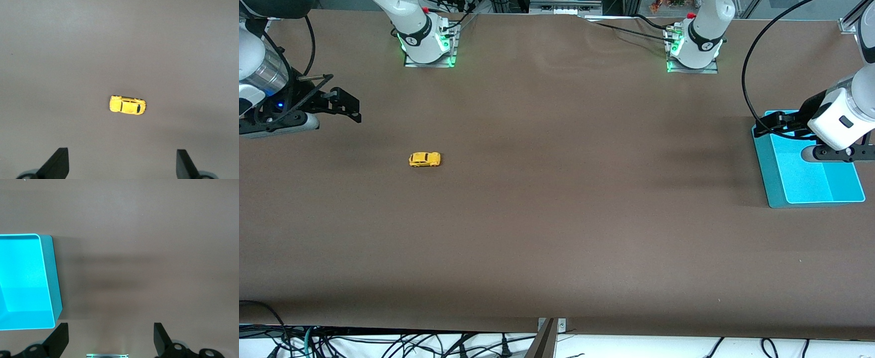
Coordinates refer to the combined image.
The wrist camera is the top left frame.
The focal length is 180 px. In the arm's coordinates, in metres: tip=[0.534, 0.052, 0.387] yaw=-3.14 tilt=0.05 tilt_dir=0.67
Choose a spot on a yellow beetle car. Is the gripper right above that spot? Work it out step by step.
Yellow beetle car: at (128, 106)
Spot straight below the gripper: (136, 87)
Gap right in the picture ≈ -0.023 m
Gap up in the picture ≈ -0.050 m
Picture right, in the arm's axes = (cos(yaw), sin(yaw)) = (cos(-3.14), sin(-3.14)) = (-1.000, -0.002)
Picture up, in the arm's axes = (-sin(yaw), cos(yaw)) = (0.002, -1.000)
Move = gap right × picture right + gap up × picture up = -0.023 × (-1.000, -0.002) + (-0.050) × (0.002, -1.000) = (0.023, 0.050) m
New position = tip + move = (0.534, 0.052) + (0.023, 0.050) = (0.557, 0.102) m
Length of the move = √(0.023² + 0.050²) = 0.055 m
Lined up (within 0.02 m)? 0.055 ≥ 0.02, so no
